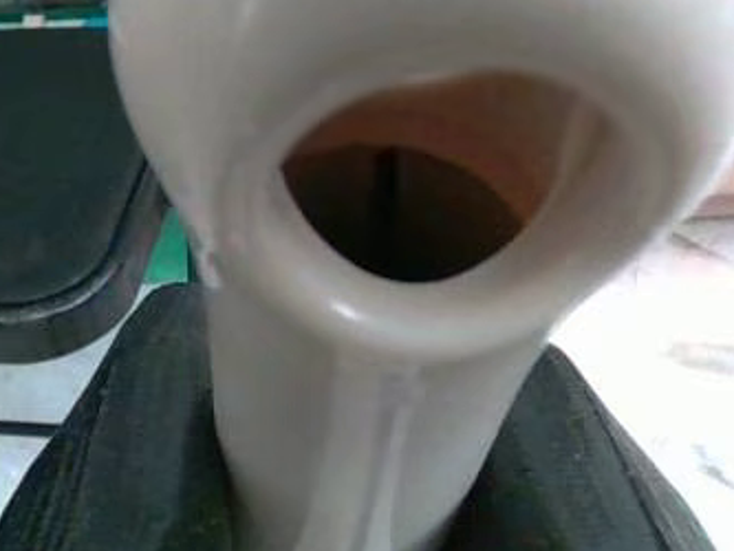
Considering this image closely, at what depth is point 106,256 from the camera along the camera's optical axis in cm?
55.2

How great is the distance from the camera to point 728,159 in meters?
0.069

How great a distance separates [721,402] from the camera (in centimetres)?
100.1

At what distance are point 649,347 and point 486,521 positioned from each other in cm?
103.0

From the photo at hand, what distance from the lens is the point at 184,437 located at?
0.068m

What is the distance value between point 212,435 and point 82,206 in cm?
55.7

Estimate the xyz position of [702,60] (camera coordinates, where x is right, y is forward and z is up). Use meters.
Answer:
(0.022, 0.062, 0.014)

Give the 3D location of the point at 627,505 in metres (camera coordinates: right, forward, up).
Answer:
(0.019, 0.068, -0.017)

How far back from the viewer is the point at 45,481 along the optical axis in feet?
0.222

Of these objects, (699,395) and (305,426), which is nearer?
(305,426)

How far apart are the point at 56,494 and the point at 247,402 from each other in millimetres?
17

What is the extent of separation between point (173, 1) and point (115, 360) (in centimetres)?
3.5

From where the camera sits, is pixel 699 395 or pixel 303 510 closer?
pixel 303 510

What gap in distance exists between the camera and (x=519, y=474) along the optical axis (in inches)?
2.78

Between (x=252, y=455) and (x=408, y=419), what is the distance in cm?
1.3

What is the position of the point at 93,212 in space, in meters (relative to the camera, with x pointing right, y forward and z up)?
(-0.183, 0.587, 0.043)

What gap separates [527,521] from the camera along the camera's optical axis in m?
0.067

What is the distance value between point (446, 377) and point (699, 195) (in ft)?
0.080

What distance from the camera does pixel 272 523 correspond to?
70mm

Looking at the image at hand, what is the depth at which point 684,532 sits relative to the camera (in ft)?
0.230

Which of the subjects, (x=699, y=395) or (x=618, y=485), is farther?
(x=699, y=395)
